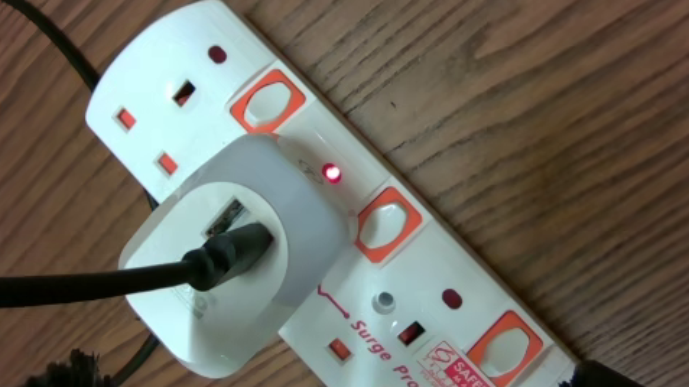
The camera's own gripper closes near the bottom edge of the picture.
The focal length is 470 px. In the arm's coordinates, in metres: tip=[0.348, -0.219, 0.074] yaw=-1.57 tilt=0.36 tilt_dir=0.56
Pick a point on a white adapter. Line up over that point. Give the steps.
White adapter: at (214, 324)
Spot straight below the gripper: (378, 301)
Offset right in the image ≈ -0.039 m
Offset up in the image ≈ 0.001 m
Image right, in the arm's axes = (cos(yaw), sin(yaw)) = (cos(-1.57), sin(-1.57)) = (0.001, -1.000)
Image up, in the arm's axes = (-sin(yaw), cos(yaw)) = (1.000, 0.001)
Move = offset right · image right + offset up · image up = -0.039 · (0.001, -1.000) + 0.001 · (1.000, 0.001) = (0.001, 0.039) m
Goal = tip + move = (0.348, -0.219) + (0.001, 0.039) = (0.349, -0.180) m
Length of the move = √(0.001² + 0.039²) = 0.039 m
Lined up to begin with (within 0.02 m)? 0.039 ≥ 0.02, so no
